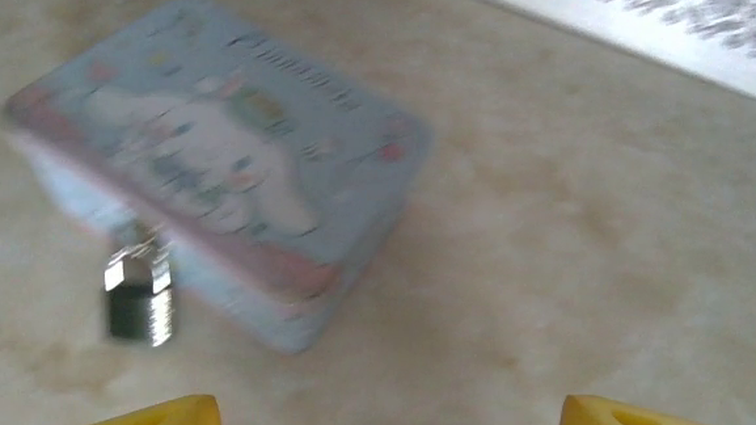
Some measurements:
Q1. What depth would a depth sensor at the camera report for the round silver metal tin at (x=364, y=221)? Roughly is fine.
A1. No round silver metal tin in view, so I can't say.

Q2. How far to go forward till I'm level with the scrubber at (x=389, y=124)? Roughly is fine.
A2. I can't find the scrubber in this picture.

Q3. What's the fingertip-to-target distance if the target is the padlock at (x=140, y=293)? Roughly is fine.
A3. Around 0.19 m.

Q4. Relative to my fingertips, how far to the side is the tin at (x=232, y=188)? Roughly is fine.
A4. Left by 0.07 m.

